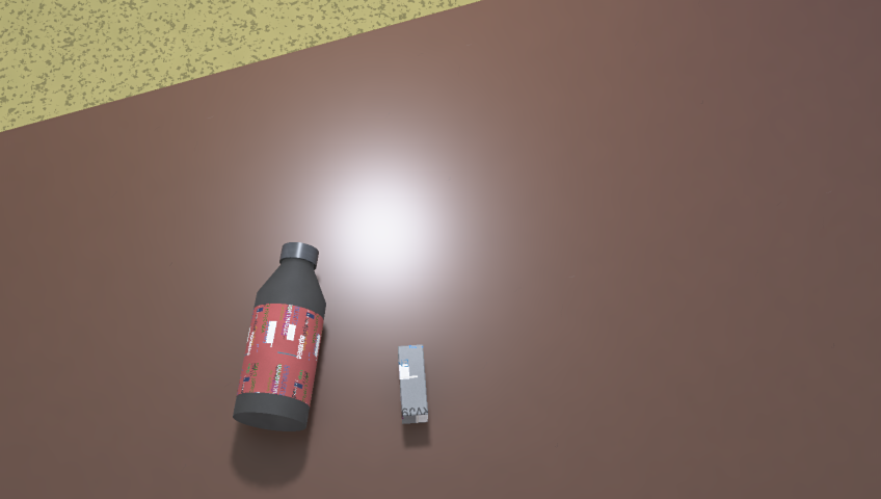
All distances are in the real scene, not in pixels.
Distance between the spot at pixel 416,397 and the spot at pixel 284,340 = 10.9 centimeters
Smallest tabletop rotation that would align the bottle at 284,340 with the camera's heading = 2°
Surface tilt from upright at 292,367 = 60°
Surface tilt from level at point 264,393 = 6°
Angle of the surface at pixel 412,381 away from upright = 90°
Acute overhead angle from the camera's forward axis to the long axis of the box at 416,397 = 9°
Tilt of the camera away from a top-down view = 24°
